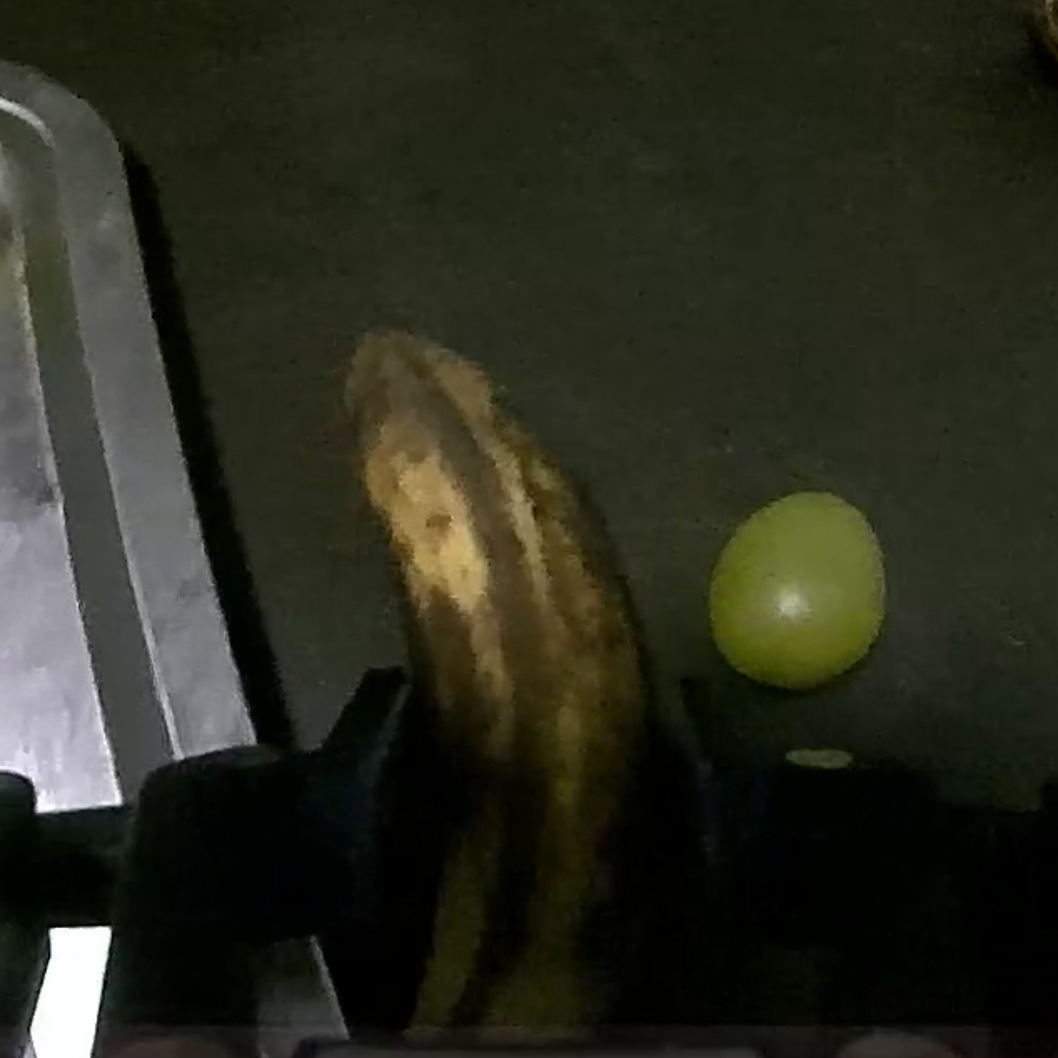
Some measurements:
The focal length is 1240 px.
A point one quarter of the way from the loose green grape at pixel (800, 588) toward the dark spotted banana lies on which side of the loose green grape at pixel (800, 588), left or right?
left
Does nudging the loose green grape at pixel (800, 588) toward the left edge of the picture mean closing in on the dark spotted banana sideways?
yes
